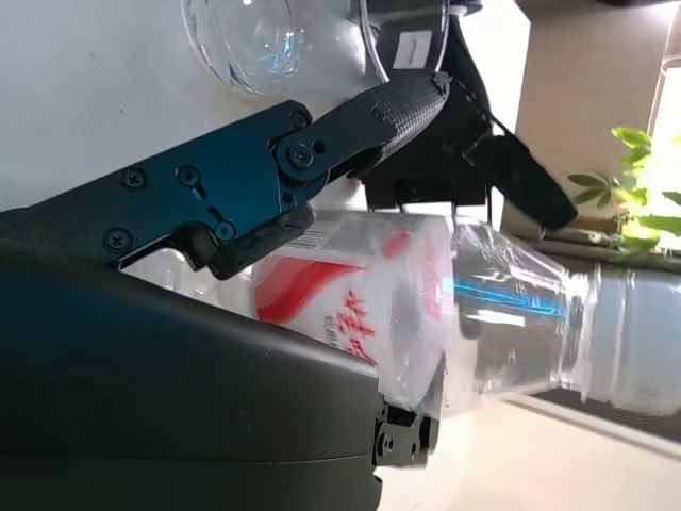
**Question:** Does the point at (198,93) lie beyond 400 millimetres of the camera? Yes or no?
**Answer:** No

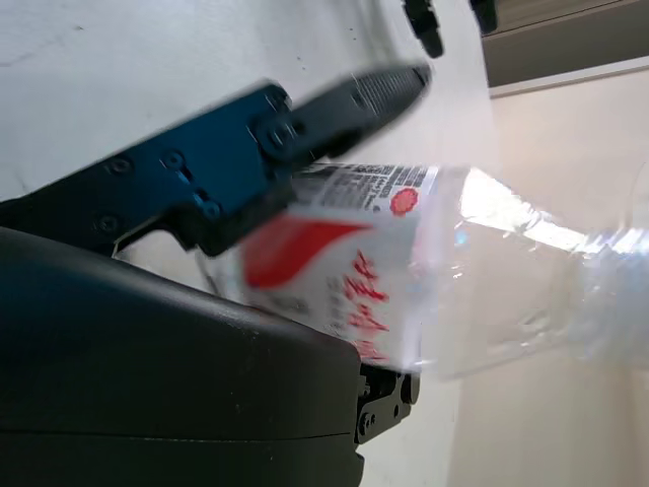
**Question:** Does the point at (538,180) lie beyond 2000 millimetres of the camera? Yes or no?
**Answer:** No

